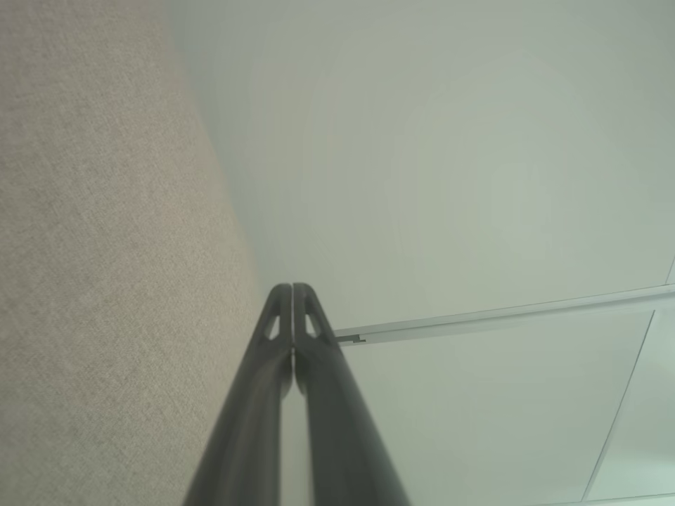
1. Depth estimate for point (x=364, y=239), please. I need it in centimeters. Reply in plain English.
The estimated depth of point (x=364, y=239) from the camera is 80.6 centimeters.
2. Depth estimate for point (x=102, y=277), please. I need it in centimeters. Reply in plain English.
The estimated depth of point (x=102, y=277) from the camera is 17.2 centimeters.
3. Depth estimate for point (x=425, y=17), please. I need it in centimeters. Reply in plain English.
The estimated depth of point (x=425, y=17) from the camera is 62.0 centimeters.
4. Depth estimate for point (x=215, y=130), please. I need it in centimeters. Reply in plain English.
The estimated depth of point (x=215, y=130) from the camera is 68.0 centimeters.
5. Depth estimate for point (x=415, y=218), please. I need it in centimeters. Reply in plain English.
The estimated depth of point (x=415, y=218) from the camera is 79.0 centimeters.
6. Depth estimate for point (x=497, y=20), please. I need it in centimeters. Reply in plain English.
The estimated depth of point (x=497, y=20) from the camera is 62.7 centimeters.
